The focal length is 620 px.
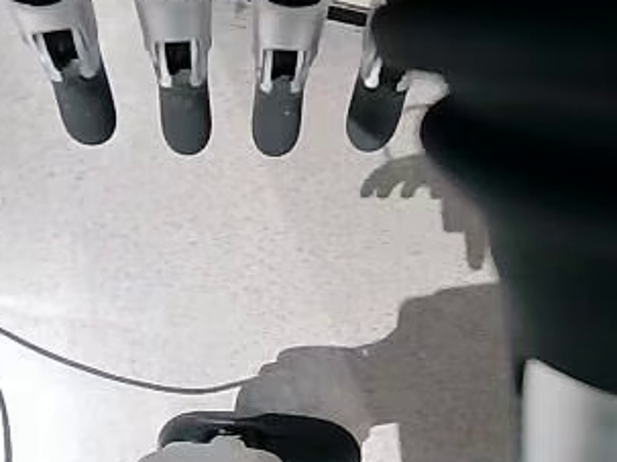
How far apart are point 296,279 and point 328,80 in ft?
0.723

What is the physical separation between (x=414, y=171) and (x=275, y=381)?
0.896ft

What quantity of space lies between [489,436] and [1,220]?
548 mm

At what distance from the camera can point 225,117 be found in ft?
2.223

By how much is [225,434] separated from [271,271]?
0.586ft

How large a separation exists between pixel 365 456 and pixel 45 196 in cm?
42.5

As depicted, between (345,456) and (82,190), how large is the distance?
38.1 cm

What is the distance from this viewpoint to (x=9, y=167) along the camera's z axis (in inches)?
24.04

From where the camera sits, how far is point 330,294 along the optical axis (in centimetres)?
66.2

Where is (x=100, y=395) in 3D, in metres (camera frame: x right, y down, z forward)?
(-0.205, 0.162, 0.580)

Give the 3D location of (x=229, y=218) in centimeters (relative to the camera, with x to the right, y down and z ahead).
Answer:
(-8.4, -1.3, 65.5)

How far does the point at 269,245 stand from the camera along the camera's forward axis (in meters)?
0.659

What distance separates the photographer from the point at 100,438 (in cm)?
57.0

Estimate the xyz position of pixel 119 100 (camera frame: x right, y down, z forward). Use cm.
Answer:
(-20.0, -13.6, 65.4)

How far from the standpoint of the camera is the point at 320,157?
69.3cm

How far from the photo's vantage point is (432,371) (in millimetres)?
664

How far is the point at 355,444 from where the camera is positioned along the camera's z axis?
0.626 m

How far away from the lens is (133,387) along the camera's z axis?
590 millimetres
